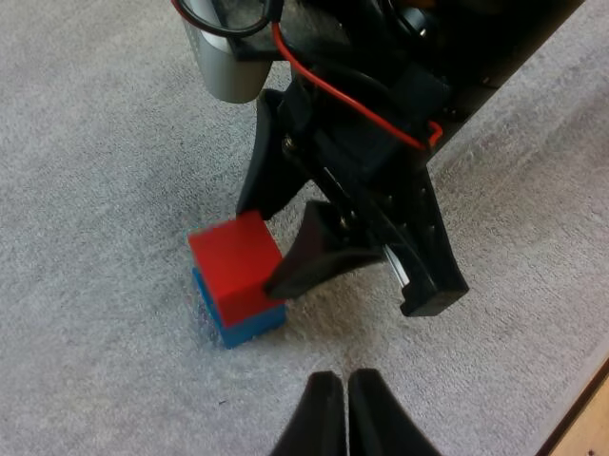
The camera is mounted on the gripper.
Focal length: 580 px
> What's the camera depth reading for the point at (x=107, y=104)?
17.1 in
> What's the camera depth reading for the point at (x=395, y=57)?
7.8 in
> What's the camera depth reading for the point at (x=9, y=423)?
12.9 in
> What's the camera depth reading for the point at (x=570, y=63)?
17.6 in
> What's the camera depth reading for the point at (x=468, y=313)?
14.0 in
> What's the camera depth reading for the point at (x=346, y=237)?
8.8 in
